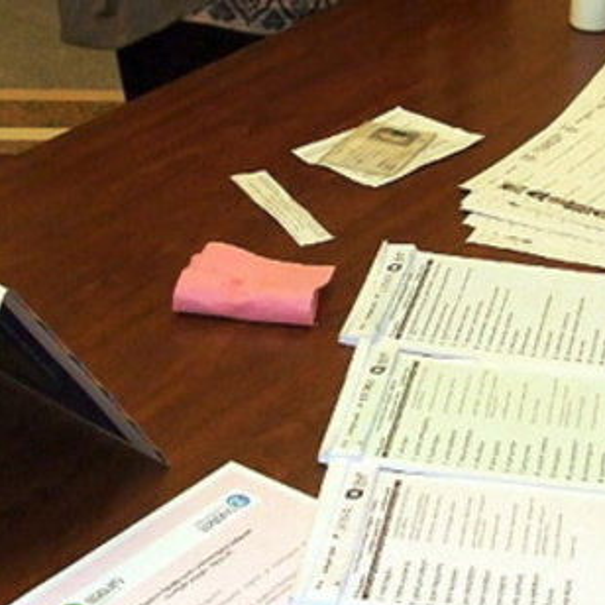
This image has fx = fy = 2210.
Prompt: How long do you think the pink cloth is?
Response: About 0.4 ft.

